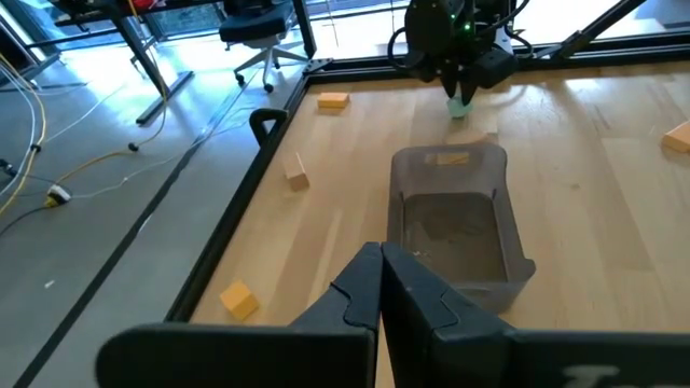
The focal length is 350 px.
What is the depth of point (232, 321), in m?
0.430
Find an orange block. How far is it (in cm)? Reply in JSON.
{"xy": [240, 302], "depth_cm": 41.6}
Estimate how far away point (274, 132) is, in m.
0.674
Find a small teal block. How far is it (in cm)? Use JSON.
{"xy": [458, 109], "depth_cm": 61.6}
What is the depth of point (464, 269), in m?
0.419
